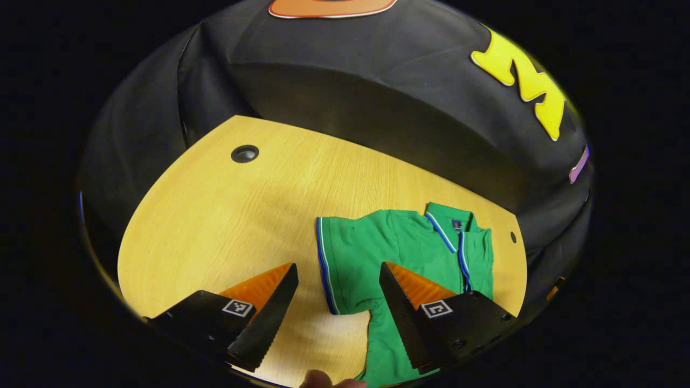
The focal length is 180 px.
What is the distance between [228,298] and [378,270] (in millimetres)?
181

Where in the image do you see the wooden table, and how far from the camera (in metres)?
(226, 216), 0.202 metres

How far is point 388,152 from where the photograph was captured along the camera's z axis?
0.381m

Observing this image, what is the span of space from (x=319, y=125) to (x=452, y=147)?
30.3 centimetres

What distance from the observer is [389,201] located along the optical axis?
301 mm

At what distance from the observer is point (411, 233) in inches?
10.22

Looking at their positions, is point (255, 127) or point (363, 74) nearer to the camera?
point (363, 74)

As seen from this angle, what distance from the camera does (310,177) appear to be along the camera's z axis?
288 millimetres

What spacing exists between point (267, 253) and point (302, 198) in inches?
4.21

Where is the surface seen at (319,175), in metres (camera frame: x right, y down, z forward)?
(-0.043, -0.045, 0.295)

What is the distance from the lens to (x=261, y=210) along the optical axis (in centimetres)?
22.6

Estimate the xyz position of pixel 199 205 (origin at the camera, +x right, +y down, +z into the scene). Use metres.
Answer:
(-0.221, 0.012, 0.195)

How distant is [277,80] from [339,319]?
47.3 centimetres

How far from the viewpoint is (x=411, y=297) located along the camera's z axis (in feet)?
0.282

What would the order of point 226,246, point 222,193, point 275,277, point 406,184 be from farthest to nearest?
point 406,184
point 222,193
point 226,246
point 275,277

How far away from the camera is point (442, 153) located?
1.114 feet

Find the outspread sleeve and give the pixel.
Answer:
(345, 258)

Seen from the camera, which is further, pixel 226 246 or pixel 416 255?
pixel 416 255

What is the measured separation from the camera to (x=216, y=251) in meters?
0.169
